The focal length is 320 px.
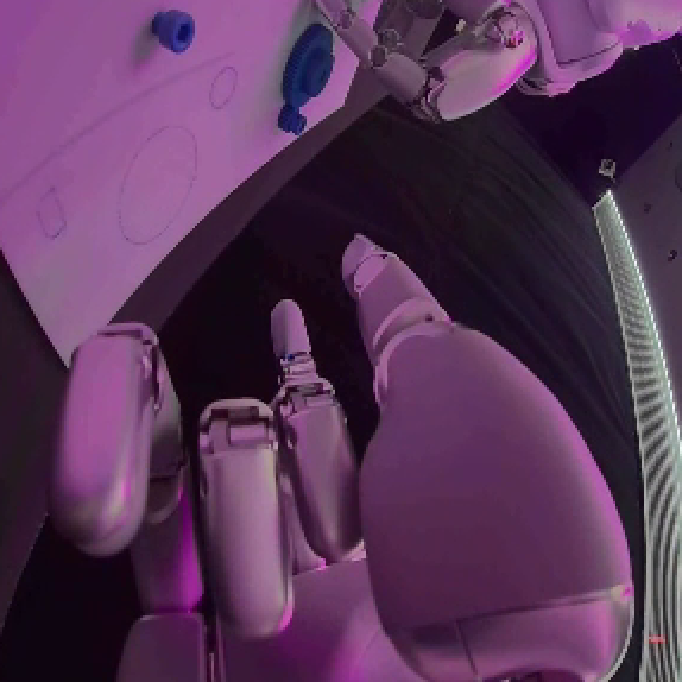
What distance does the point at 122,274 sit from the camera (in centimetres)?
17.6

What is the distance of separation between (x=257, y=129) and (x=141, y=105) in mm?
130

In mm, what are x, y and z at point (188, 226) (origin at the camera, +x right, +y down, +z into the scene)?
(-118, -71, 229)

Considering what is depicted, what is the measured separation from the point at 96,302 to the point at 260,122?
6.45 inches

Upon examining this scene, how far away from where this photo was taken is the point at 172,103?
14.2 cm

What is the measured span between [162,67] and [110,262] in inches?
3.55

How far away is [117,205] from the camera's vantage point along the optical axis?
5.69 inches

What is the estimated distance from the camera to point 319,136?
1.330ft

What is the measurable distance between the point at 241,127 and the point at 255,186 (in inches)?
3.78

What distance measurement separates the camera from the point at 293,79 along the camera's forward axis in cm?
22.3

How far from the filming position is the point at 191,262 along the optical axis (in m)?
0.27

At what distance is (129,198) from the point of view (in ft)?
0.49

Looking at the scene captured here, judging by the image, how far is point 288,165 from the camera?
366 millimetres

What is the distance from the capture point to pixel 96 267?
0.489 ft

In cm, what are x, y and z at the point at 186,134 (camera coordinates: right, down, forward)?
(-9.4, -9.9, 16.8)

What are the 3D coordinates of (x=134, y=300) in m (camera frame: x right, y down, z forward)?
(-0.150, -0.025, 0.207)
